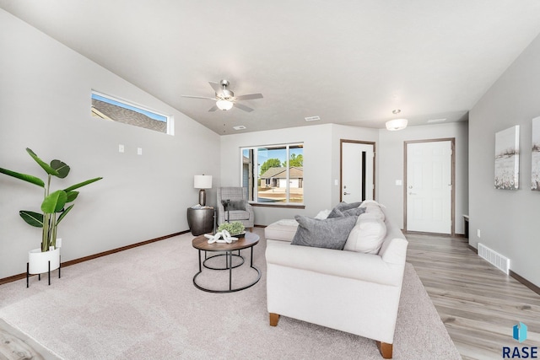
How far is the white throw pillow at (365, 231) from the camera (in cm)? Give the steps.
Edges: (376, 214), (359, 252)
Actual span ≈ 30.8 cm
Span in pixels = √((376 - 359)² + (252 - 214)²) = 42 px
Focal length ≈ 230 px
Depth = focal length · actual span / span in pixels = 230 · 30.8 / 42 = 168.7 cm
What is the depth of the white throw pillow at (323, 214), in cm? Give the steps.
Edges: (313, 217), (330, 212)
Actual span ≈ 25.8 cm
Span in pixels = √((330 - 313)² + (217 - 212)²) = 18 px
Depth = focal length · actual span / span in pixels = 230 · 25.8 / 18 = 329.7 cm
